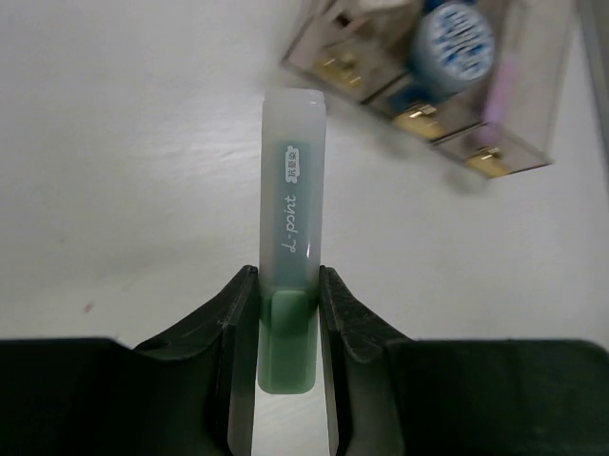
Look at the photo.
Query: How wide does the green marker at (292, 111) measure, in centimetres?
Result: 2.1
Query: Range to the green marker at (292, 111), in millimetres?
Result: 120
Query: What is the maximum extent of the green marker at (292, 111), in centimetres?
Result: 10.6
